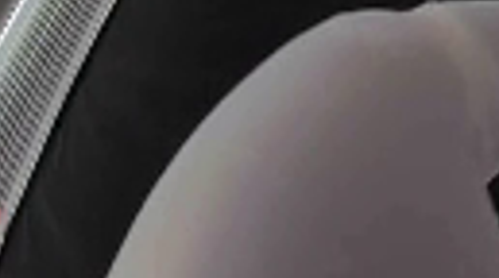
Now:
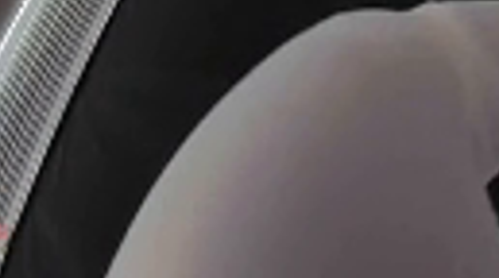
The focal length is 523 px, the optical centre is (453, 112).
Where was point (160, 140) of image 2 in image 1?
[161, 132]
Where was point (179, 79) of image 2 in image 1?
[181, 71]
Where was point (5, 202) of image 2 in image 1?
[5, 187]
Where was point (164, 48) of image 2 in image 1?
[167, 39]
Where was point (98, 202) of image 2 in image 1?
[98, 191]
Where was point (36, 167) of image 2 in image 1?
[37, 154]
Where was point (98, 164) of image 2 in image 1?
[99, 153]
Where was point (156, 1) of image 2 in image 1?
out of view
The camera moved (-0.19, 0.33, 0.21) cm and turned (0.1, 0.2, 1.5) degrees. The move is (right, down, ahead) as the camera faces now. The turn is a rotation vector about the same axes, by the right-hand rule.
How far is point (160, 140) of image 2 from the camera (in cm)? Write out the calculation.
In image 1: (161, 132)
Lens distortion: too large to triangulate
Estimated depth ≈ 98.4 cm
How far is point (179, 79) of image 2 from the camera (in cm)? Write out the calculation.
In image 1: (181, 71)
Lens distortion: too large to triangulate
Estimated depth ≈ 104.9 cm
